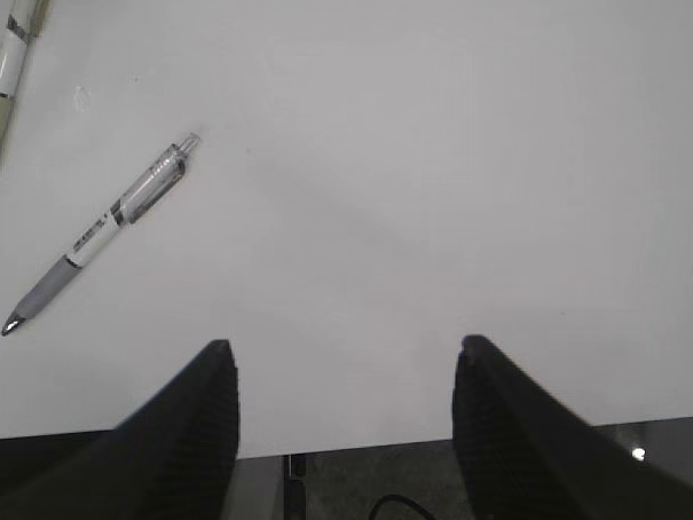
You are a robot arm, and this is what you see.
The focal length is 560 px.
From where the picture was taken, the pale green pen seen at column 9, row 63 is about 29.4 cm away.
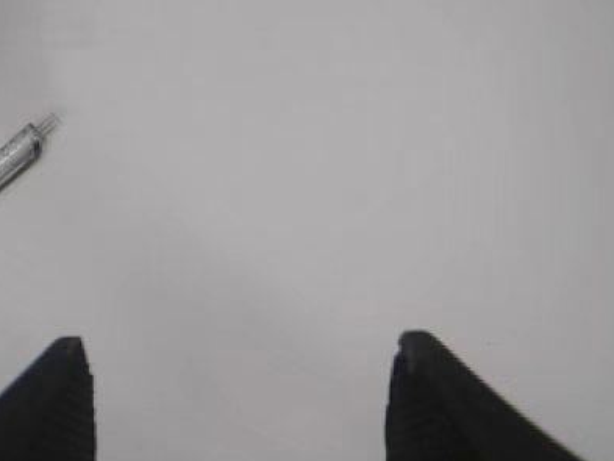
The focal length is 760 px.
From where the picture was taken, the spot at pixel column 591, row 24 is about 42.4 cm away.
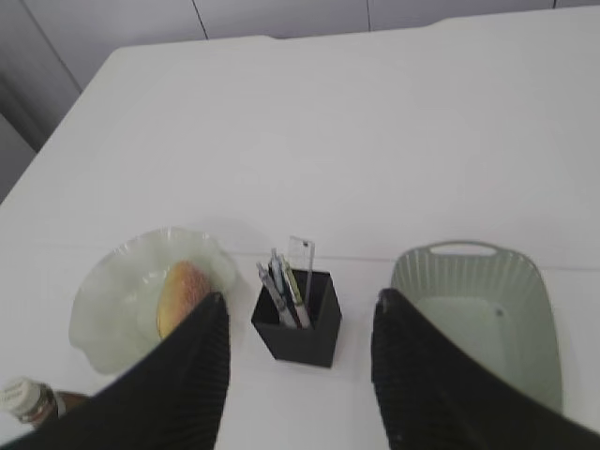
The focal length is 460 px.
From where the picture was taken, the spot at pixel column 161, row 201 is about 78.5 cm away.
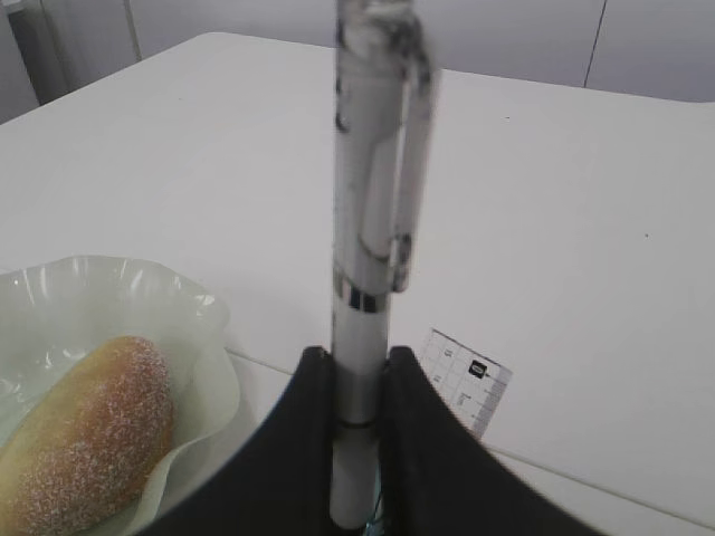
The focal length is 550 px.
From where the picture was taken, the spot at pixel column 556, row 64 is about 80.3 cm away.
